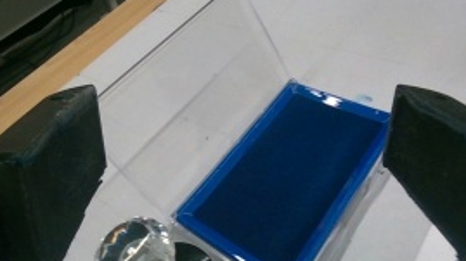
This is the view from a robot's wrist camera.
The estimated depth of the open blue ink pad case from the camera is 22.5 cm.
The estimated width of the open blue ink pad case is 8.4 cm.
